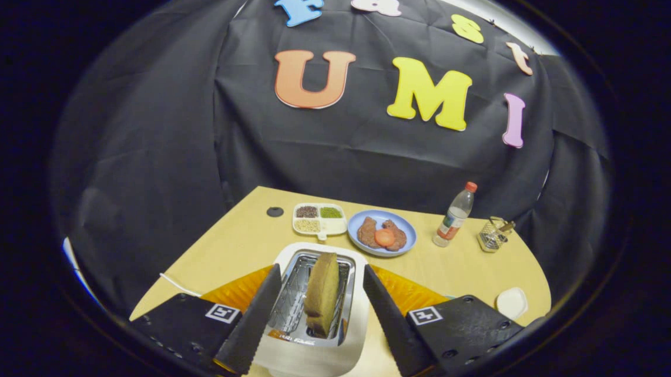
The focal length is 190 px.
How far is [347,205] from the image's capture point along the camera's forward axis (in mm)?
680

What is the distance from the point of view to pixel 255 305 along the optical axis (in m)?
0.076

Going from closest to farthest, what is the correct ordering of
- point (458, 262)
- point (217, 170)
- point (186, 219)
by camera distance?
point (458, 262) → point (186, 219) → point (217, 170)

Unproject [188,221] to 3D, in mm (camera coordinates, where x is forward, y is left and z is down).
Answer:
(607, 615, 161)

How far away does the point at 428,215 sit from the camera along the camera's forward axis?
676 mm

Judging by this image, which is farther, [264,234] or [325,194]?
[325,194]

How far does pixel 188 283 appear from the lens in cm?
24.2

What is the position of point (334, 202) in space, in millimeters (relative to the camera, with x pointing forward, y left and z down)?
(687, 5, 60)

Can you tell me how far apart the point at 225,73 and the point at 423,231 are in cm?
107.1

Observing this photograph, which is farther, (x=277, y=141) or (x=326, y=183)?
(x=326, y=183)

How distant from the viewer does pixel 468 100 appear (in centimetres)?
58.1

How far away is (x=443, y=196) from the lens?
0.781 meters

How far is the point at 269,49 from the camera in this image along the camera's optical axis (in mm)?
557

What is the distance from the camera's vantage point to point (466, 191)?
0.426 metres

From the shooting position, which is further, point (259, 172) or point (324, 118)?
point (259, 172)

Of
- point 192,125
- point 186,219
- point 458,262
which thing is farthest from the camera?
point 186,219

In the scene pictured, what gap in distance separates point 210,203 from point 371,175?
0.735 m

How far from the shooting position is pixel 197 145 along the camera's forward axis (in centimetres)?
59.4

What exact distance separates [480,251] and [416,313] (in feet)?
2.076

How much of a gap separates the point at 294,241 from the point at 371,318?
29.7cm

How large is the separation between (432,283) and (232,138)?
925mm

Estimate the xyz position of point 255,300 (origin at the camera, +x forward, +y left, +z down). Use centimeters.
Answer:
(8.0, 4.3, 7.2)

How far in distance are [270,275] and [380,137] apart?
0.717 metres
